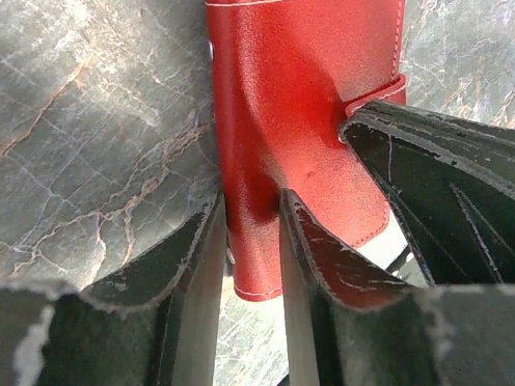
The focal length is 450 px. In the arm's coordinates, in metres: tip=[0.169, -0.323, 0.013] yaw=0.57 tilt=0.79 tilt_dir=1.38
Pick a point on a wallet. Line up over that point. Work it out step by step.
Wallet: pixel (304, 30)
Spot straight below the gripper: (249, 199)
Gap right in the image ≈ 0.014 m
Gap up in the image ≈ 0.055 m
Image right, in the arm's axes = (cos(yaw), sin(yaw)) = (cos(0.57), sin(0.57)) = (0.842, 0.540)
Image up, in the arm's axes = (-sin(yaw), cos(yaw)) = (-0.540, 0.842)
Move = gap right · image right + gap up · image up = 0.014 · (0.842, 0.540) + 0.055 · (-0.540, 0.842) = (-0.018, 0.054) m
New position = tip + move = (0.169, -0.323) + (-0.018, 0.054) = (0.151, -0.269) m
Length of the move = √((-0.018)² + 0.054²) = 0.057 m
Lined up already (within 0.02 m)? 0.057 ≥ 0.02, so no
